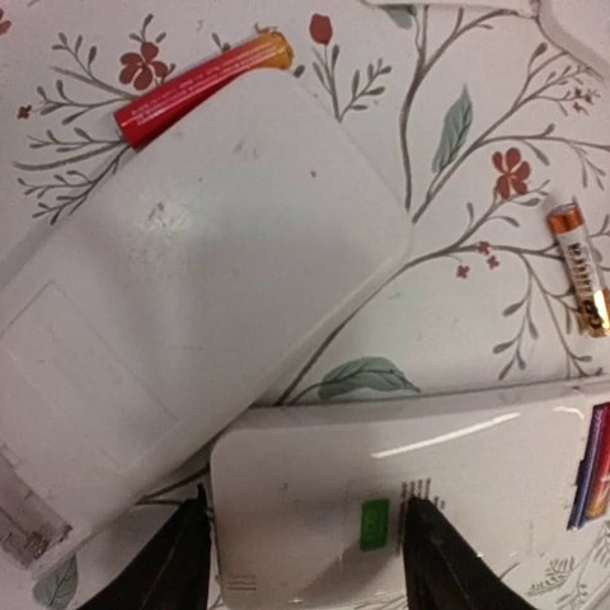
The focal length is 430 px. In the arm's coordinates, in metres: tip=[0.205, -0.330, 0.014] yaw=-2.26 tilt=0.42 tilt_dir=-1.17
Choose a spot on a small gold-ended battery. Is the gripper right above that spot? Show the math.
Small gold-ended battery: pixel (567, 223)
Going straight down, the gripper lands at: (307, 518)
Gap right in the picture ≈ 0.079 m
Gap up in the picture ≈ 0.073 m
Picture right, in the arm's axes = (cos(yaw), sin(yaw)) = (cos(-2.26), sin(-2.26)) = (-0.636, -0.772)
Picture up, in the arm's axes = (-sin(yaw), cos(yaw)) = (0.772, -0.636)
Move = gap right · picture right + gap up · picture up = 0.079 · (-0.636, -0.772) + 0.073 · (0.772, -0.636) = (0.006, -0.107) m
Goal = tip + move = (0.205, -0.330) + (0.006, -0.107) = (0.211, -0.437) m
Distance to move = √(0.006² + (-0.107)²) = 0.107 m
Lined up (within 0.02 m)? 0.107 ≥ 0.02, so no
